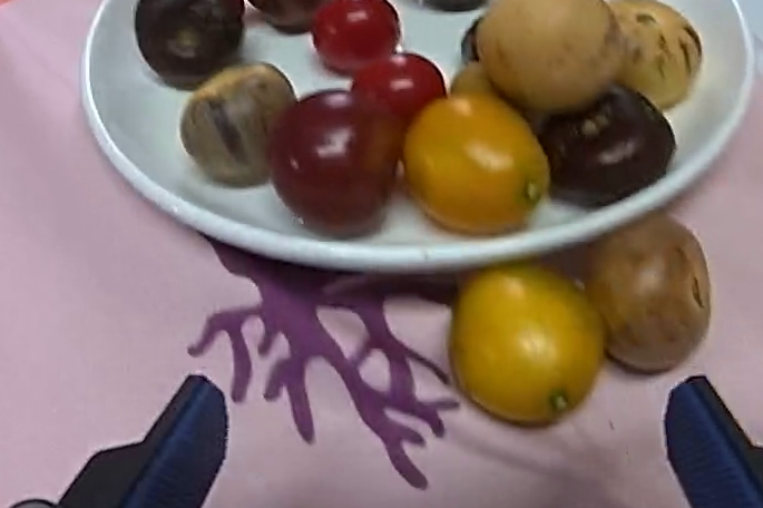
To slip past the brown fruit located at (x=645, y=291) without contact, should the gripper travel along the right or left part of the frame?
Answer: Left
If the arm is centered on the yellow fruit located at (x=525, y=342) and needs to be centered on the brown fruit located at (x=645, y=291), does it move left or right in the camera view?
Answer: Right
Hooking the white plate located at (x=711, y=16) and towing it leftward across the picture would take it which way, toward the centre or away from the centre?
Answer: Toward the centre
